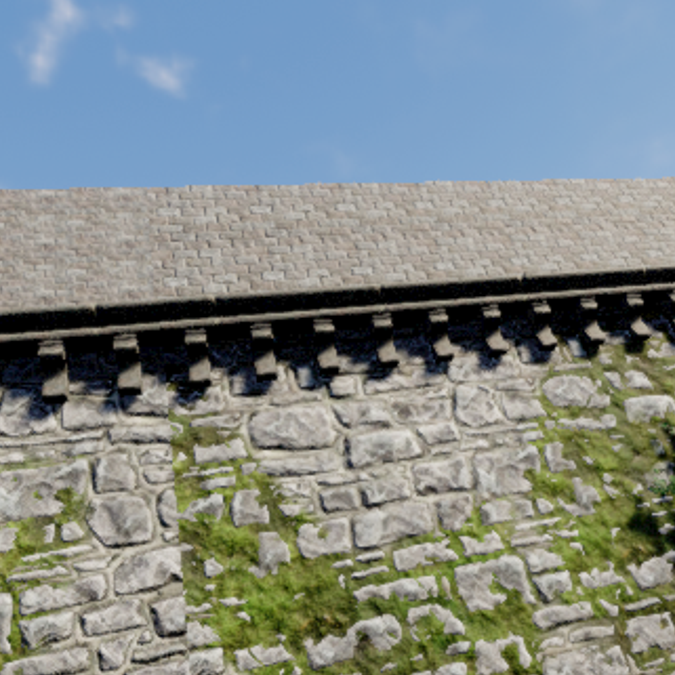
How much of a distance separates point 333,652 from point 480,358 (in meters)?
5.43

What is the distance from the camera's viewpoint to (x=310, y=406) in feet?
35.2

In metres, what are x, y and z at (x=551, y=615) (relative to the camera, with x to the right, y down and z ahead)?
(3.11, 4.02, 9.15)

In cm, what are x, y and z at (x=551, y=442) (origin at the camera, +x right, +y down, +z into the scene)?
(361, 177, 1077)

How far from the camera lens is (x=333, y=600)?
29.7 ft

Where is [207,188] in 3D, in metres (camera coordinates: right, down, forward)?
(-2.20, -2.58, 12.46)

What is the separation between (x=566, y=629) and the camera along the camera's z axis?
9.05 meters

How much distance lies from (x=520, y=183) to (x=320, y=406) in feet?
21.2

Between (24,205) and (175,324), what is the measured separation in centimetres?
329

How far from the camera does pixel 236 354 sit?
11.2m

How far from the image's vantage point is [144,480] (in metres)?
9.81

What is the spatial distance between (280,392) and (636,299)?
6949 millimetres

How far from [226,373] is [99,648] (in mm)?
4227

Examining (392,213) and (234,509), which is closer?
(234,509)

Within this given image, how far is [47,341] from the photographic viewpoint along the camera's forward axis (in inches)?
413

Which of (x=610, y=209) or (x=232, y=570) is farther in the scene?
(x=610, y=209)

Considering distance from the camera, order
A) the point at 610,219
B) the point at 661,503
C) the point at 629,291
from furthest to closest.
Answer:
the point at 610,219 > the point at 629,291 > the point at 661,503

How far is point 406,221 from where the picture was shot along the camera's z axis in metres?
12.6

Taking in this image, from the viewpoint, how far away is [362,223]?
12417 mm

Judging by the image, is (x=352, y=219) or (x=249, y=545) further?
(x=352, y=219)

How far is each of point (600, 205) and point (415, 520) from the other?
787 centimetres

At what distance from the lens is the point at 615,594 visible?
9392 millimetres

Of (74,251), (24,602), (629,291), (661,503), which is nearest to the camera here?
(24,602)
